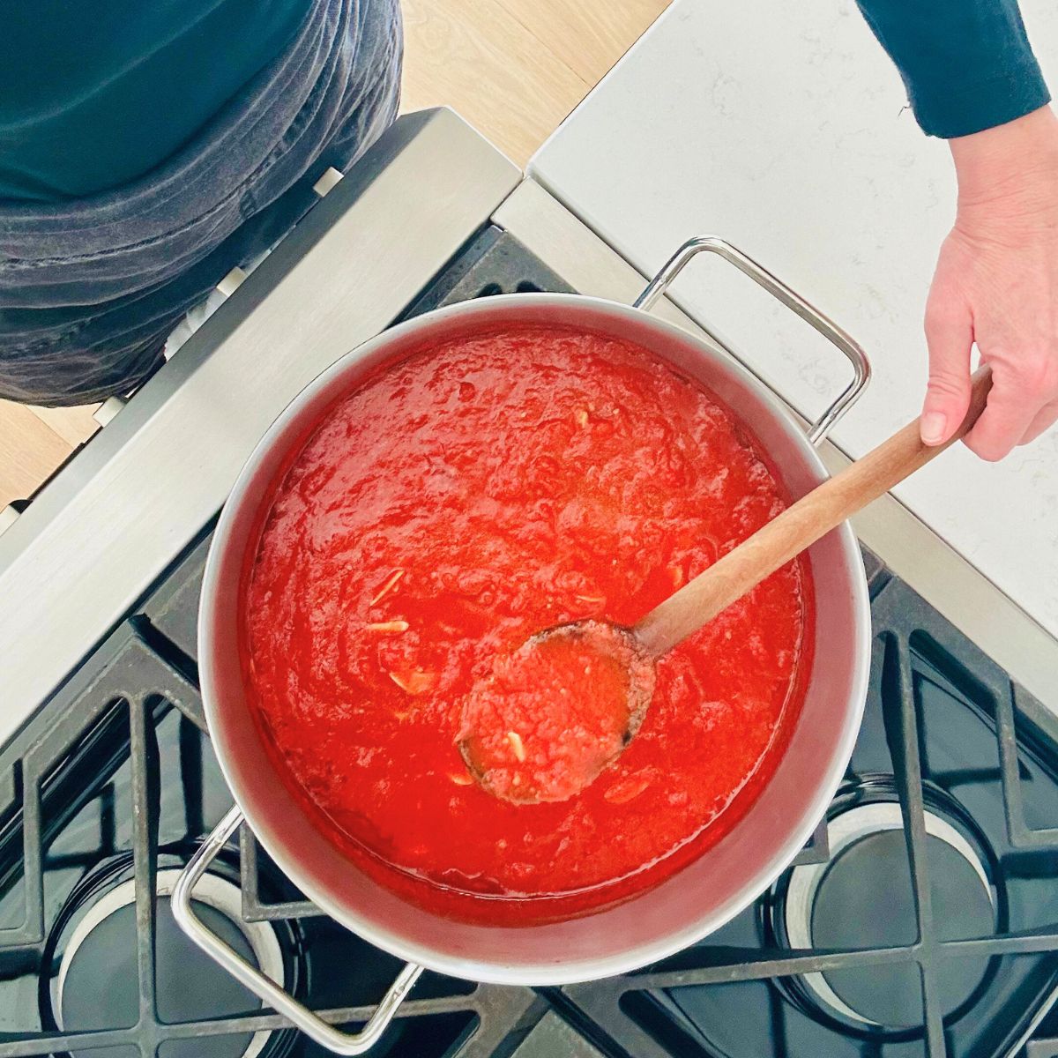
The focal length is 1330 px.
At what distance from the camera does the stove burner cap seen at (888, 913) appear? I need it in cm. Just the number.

66.3

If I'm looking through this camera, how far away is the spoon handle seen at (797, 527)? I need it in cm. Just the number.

55.5

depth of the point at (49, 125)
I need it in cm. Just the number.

57.4

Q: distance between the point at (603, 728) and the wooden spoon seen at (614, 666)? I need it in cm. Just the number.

2.8

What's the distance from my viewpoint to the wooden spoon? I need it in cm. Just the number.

57.0

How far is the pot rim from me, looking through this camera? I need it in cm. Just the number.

56.9

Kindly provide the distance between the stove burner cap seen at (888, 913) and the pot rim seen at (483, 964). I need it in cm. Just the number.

22.0

